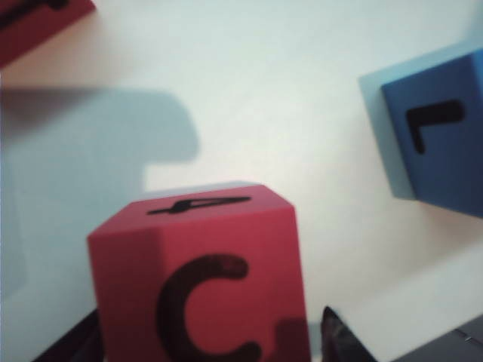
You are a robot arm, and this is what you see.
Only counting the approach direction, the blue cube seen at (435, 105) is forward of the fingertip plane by 4.3 cm.
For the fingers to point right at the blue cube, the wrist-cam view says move up.
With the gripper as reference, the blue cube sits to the right.
